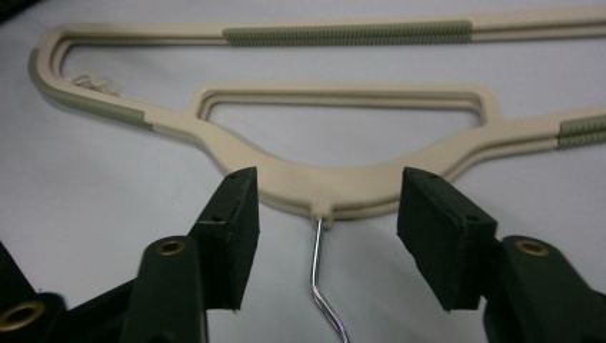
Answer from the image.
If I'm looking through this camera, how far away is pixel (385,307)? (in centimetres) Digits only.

11.1

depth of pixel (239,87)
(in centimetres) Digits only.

17.0

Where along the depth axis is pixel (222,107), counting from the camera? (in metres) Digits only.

0.173

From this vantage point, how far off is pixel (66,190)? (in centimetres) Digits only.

15.7

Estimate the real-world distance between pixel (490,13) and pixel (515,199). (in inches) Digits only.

4.6

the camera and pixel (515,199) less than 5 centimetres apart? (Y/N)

N

